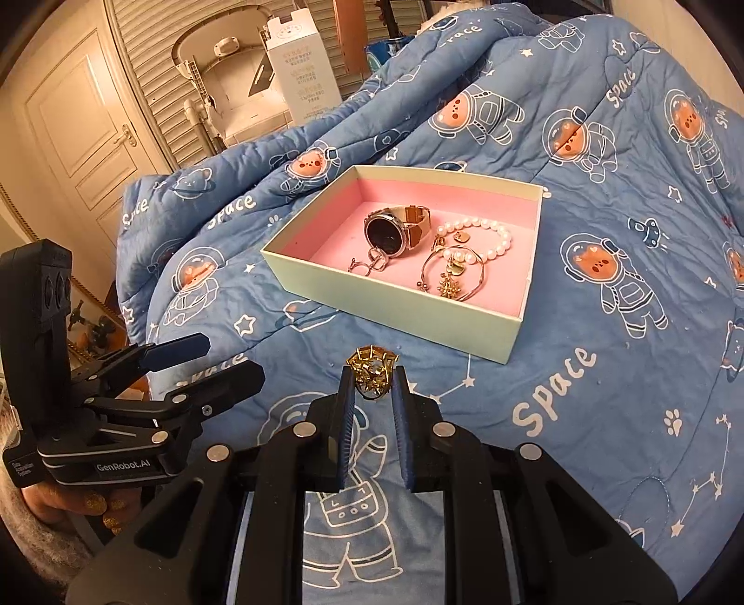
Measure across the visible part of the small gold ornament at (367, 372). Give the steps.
True span ≈ 2.3 cm
Opposite edges: (361, 395), (376, 346)
Apparent span = √((376 - 361)² + (395 - 346)²) = 51 px
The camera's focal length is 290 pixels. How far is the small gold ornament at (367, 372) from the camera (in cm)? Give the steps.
Depth = focal length · true span / apparent span = 290 · 2.3 / 51 = 13.1 cm
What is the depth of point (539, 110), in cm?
23.2
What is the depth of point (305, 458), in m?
0.070
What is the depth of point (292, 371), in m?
0.197
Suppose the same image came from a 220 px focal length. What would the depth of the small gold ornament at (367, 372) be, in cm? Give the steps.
Depth = focal length · true span / apparent span = 220 · 2.3 / 51 = 9.9 cm
